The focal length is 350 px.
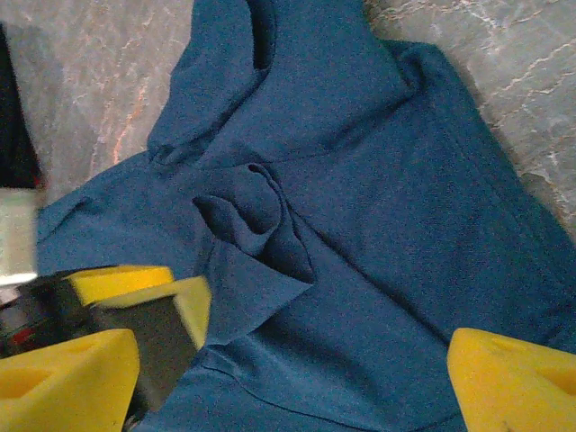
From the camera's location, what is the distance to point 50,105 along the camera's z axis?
14.51 inches

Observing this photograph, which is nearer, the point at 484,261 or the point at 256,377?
the point at 484,261

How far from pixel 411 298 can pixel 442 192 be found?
2.18 inches

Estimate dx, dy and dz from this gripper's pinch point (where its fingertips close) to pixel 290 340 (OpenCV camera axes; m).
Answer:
(-0.001, 0.045, 0.127)

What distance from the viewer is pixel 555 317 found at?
141 mm

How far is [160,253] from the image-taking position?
0.998ft

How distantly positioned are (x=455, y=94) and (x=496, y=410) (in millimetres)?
113

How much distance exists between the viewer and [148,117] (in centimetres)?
27.6

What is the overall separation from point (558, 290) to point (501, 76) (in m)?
0.088

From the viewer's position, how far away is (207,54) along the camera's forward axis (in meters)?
0.203

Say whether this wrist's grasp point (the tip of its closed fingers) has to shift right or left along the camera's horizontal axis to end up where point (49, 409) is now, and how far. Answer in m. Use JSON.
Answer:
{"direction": "left", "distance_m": 0.043}

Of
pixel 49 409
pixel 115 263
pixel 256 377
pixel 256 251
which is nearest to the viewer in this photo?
pixel 49 409

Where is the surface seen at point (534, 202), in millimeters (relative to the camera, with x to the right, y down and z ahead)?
(95, -4, 137)

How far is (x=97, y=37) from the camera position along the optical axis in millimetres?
293

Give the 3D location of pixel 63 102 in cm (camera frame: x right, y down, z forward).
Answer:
(-23.0, -11.2, 35.1)

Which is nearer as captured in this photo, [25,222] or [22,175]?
[25,222]

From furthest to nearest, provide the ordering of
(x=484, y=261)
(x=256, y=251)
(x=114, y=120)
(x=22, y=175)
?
(x=22, y=175) → (x=114, y=120) → (x=256, y=251) → (x=484, y=261)

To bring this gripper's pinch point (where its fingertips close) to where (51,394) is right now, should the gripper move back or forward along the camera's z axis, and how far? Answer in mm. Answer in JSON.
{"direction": "back", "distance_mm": 31}

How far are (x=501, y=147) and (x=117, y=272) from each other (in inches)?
8.99

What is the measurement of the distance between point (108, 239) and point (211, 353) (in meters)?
0.170

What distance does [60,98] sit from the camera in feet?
1.159

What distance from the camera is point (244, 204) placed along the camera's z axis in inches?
8.74

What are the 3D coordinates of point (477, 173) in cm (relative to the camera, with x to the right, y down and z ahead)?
(7.6, -1.6, 14.3)

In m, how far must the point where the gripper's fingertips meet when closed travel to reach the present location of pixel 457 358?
0.042

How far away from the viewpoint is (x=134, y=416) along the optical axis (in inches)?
6.65

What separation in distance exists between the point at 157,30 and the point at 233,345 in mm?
231
